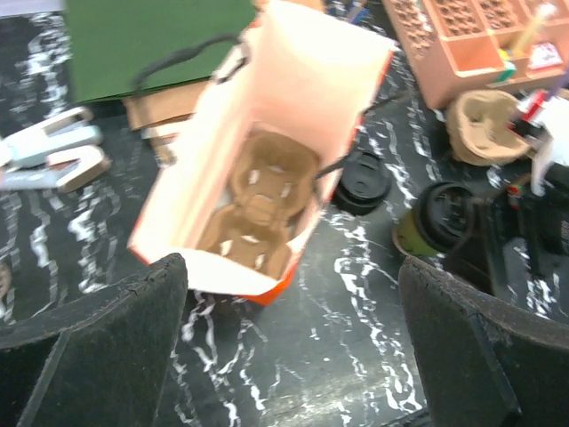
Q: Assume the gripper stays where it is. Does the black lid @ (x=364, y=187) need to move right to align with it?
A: No
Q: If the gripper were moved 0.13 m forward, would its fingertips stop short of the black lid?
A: Yes
